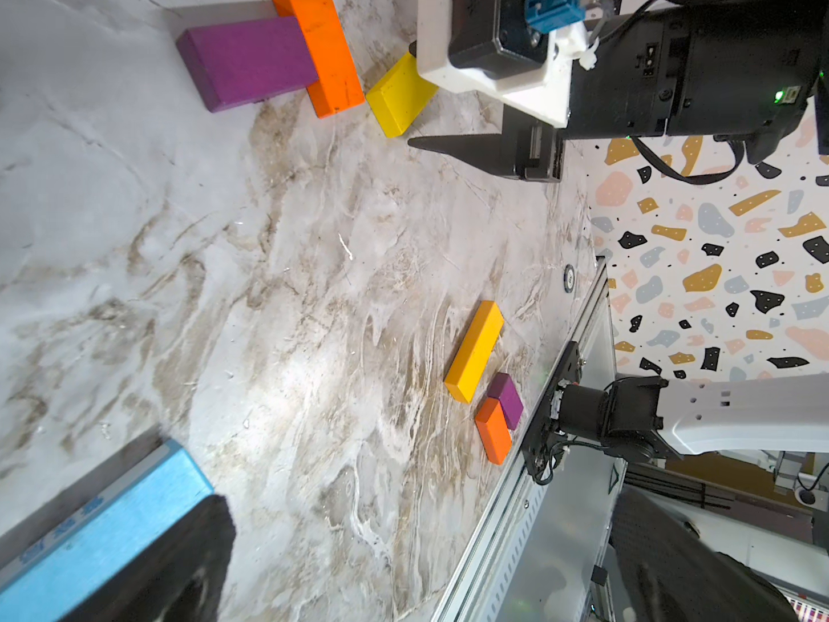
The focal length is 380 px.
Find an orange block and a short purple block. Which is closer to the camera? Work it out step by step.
Orange block: at (492, 428), depth ≈ 37.8 cm
Short purple block: at (249, 61), depth ≈ 17.7 cm
Depths: 17.7 < 37.8
Answer: short purple block
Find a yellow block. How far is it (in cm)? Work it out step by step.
Location: (469, 363)
Edges: (455, 397), (494, 303)
Apparent size = sqrt((494 - 455)^2 + (397 - 303)^2) = 102 px
Real size ≈ 9.2 cm
Distance = focal length * real size / apparent size = 380 * 9.2 / 102 = 34.3 cm
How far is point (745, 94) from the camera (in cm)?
17.6
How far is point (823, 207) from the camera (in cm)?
53.0
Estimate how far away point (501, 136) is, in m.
0.217
